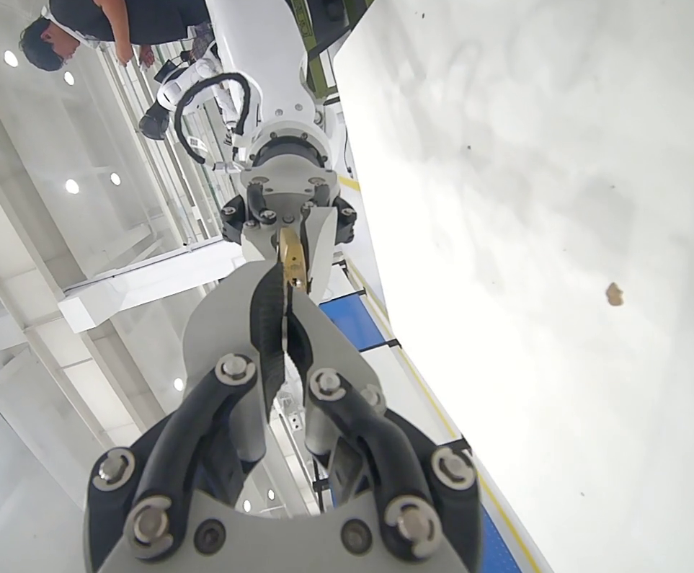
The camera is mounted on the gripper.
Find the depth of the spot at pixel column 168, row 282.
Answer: 396.4 cm
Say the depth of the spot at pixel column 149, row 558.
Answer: 4.9 cm
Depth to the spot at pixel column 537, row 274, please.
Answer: 27.1 cm
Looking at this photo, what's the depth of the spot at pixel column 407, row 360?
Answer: 349.1 cm
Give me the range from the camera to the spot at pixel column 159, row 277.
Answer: 391.4 cm
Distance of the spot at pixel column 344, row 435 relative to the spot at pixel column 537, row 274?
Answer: 24.1 cm
